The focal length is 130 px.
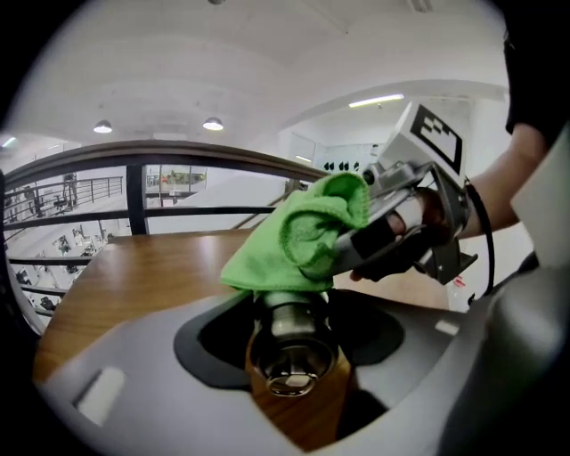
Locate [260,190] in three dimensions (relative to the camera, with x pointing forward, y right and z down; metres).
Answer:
(2.152, -0.458, -0.591)

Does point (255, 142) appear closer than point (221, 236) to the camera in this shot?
No

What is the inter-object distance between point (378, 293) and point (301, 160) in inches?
154.93

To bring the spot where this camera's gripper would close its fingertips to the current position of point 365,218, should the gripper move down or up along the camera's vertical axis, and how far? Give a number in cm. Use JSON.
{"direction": "up", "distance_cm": 5.8}

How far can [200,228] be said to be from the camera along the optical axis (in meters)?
1.647

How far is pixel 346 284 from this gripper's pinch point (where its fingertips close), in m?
0.201

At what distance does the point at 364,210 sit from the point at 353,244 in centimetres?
2.6

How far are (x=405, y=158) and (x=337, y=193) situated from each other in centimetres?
7.9

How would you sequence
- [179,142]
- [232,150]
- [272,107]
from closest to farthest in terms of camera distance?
[179,142] < [232,150] < [272,107]

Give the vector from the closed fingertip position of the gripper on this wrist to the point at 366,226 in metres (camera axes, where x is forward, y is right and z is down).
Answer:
(-0.032, 0.042, -0.053)

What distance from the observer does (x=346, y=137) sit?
3191 millimetres

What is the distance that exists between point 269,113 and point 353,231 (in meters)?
3.583

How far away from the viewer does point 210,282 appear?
20.2cm

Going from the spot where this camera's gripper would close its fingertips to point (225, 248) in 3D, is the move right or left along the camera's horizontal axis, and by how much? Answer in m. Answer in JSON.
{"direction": "left", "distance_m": 0.168}

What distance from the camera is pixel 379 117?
2.327 m

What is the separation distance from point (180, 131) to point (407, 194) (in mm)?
6134

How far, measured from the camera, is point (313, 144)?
359.0cm

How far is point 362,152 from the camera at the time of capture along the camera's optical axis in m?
2.969

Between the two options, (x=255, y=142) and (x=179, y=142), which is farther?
(x=255, y=142)

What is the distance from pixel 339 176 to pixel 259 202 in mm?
2187

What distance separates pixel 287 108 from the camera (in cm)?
207.2

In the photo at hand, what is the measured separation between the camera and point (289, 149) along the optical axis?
10.367ft

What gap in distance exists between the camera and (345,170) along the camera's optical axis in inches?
135.44

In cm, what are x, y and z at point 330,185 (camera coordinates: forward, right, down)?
(8.0, 2.7, -2.5)

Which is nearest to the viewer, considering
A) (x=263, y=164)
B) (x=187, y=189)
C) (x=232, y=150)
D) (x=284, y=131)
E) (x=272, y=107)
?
(x=232, y=150)

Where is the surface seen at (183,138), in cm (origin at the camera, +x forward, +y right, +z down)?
(378.8, -397.8, -333.7)

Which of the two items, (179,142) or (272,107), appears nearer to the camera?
(179,142)
